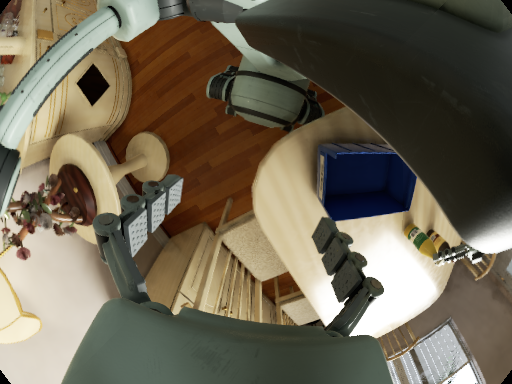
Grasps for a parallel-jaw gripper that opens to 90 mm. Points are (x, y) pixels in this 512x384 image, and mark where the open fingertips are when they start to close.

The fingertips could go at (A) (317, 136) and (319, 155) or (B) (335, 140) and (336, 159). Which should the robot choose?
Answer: B

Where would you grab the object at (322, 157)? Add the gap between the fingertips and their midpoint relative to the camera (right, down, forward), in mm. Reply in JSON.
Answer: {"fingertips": [[313, 159], [329, 162]], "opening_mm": 42, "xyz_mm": [151, -72, 409]}

